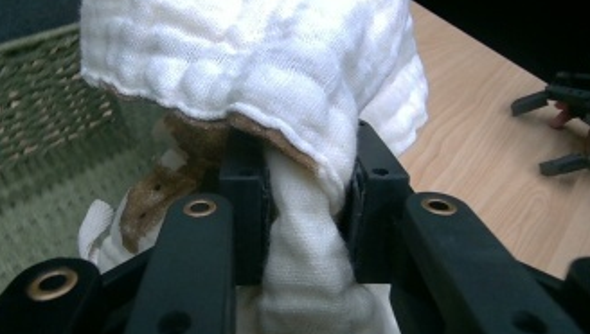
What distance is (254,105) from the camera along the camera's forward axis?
7.9 centimetres

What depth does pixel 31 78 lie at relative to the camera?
0.901ft

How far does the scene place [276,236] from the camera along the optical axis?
86 mm

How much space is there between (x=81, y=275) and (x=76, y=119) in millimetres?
322

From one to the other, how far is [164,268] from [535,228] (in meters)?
0.451

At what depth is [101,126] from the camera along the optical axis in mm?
356

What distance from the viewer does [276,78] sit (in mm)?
79

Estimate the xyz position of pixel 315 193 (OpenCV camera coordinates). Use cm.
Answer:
(0.4, 0.6, 8.6)

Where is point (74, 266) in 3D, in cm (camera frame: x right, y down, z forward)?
(-3.5, 1.6, 6.0)

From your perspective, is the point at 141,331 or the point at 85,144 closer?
the point at 141,331

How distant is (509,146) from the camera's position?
49.1 cm

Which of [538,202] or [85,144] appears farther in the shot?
[538,202]

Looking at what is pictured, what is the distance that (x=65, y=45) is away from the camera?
27.5 cm

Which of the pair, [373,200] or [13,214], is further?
[13,214]

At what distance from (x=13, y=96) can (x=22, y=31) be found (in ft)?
4.492

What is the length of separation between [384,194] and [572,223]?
454 mm

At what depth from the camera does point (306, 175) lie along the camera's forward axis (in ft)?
0.281
